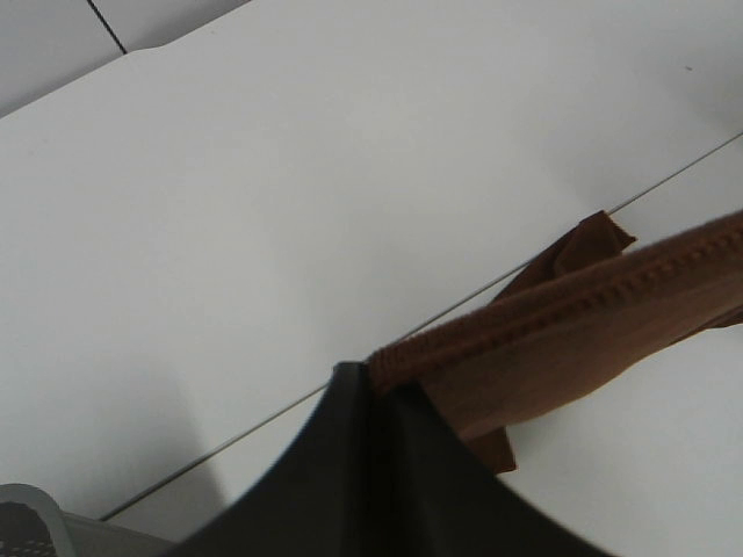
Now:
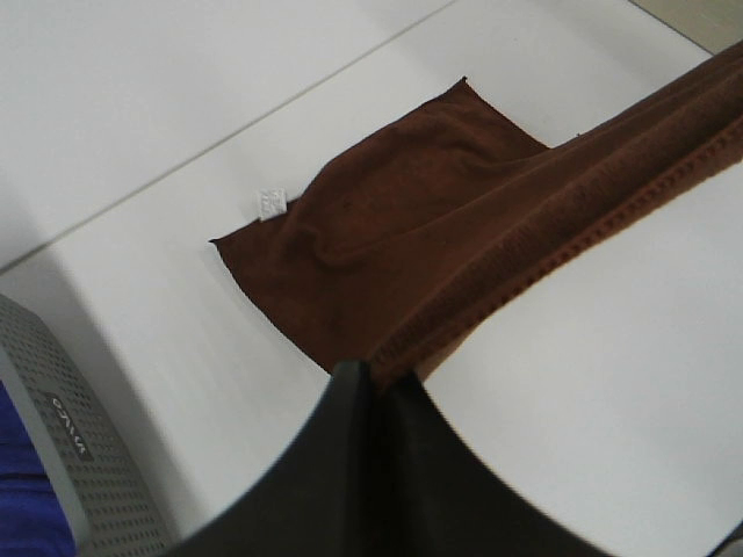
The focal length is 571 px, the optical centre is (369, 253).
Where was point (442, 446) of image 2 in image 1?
on the gripper
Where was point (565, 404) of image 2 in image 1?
out of view
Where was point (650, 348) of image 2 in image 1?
out of view
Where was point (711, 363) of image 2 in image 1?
out of view
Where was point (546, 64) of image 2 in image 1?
out of view
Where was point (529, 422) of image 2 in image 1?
out of view
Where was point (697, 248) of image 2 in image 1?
out of view
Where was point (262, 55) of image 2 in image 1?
[431, 252]
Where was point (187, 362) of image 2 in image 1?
out of view
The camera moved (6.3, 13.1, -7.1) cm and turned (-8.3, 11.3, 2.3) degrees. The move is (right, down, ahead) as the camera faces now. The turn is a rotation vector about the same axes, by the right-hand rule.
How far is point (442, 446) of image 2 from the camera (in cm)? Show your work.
In image 1: it moves with the camera, so can't triangulate
Depth ≈ 8.4 cm
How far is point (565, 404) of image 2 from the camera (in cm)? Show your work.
In image 1: out of view, so can't triangulate
Depth ≈ 46.5 cm
